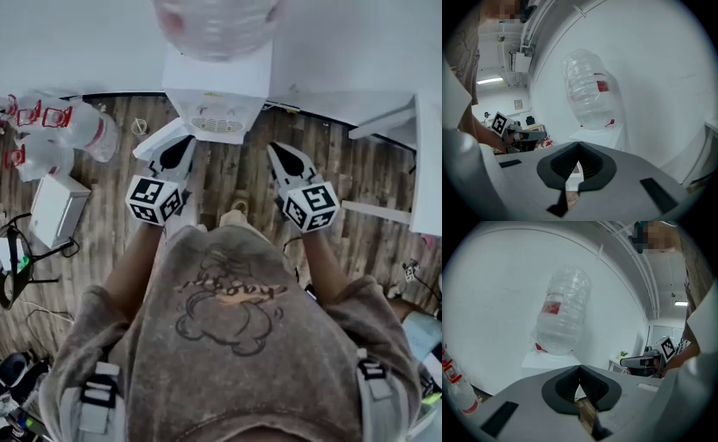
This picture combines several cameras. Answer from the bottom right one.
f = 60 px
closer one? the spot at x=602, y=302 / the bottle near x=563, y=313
the bottle near x=563, y=313
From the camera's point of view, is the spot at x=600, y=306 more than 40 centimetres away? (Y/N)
Y
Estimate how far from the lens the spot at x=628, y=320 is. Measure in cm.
110.3 centimetres
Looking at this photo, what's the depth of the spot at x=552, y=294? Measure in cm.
26.7 centimetres
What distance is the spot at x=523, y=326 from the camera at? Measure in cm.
38.4 centimetres
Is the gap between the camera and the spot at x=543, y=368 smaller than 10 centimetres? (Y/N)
N
